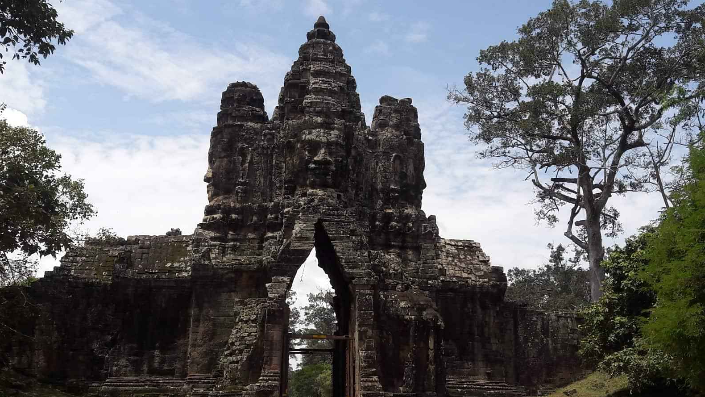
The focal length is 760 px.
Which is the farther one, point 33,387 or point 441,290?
point 441,290

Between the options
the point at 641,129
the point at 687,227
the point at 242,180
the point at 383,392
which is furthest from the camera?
the point at 641,129

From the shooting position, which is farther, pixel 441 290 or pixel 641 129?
pixel 641 129

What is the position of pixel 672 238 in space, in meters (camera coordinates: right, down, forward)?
(5.17, 0.65, 12.29)

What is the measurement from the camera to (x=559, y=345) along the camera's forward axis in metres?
25.4

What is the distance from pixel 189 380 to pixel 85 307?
420cm

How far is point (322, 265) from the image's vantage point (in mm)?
23949

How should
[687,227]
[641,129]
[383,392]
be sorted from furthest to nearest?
[641,129] → [383,392] → [687,227]

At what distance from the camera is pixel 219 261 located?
2201cm

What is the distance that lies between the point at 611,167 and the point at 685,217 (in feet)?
59.0

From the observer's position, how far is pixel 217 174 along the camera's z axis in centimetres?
2409

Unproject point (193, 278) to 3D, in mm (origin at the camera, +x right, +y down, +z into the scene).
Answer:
(-4567, 2311, 21872)

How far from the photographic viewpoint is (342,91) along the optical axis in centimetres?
2394

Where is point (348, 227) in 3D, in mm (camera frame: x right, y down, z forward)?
(-107, 799, 21255)

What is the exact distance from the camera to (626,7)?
28884 mm

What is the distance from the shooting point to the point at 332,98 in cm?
2358

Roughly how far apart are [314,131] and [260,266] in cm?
435

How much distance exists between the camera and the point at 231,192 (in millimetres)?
23937

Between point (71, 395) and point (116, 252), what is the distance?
15.0 ft

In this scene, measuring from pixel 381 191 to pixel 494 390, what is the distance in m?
7.17

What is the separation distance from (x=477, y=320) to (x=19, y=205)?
1454 centimetres

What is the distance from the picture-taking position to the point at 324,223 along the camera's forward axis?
21.2 m

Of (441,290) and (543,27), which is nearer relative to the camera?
(441,290)
